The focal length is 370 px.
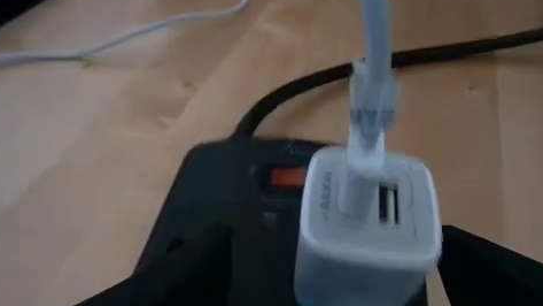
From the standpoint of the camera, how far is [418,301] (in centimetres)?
10.5

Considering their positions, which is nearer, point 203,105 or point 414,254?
point 414,254

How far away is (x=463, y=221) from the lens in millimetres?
161

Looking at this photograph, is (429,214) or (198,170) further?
(198,170)

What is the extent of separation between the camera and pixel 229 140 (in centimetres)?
16.2

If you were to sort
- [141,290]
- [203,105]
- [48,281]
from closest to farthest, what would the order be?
[141,290] → [48,281] → [203,105]

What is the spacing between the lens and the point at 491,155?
188mm

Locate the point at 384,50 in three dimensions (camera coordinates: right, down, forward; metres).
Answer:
(0.019, -0.018, 0.064)

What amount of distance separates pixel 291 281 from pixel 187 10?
25.1cm

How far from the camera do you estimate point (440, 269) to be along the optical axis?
0.098 metres

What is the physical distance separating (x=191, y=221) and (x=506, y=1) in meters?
0.327

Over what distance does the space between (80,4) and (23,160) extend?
0.556 ft

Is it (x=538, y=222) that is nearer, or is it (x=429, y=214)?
(x=429, y=214)

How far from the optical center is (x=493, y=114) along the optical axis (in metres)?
0.210

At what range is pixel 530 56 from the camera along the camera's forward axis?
25.1 cm

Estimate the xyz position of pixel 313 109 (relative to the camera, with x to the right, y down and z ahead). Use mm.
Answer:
(25, -25, 216)

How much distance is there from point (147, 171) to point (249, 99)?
73 mm

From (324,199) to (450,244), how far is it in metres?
0.036

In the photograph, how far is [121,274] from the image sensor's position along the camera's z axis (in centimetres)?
15.0

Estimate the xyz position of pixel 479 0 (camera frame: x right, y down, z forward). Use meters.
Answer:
(0.176, -0.129, 0.309)

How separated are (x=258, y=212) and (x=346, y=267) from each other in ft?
0.182

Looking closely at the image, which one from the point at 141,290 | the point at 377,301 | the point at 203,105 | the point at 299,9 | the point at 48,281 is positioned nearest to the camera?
the point at 141,290

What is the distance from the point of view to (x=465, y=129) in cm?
20.2
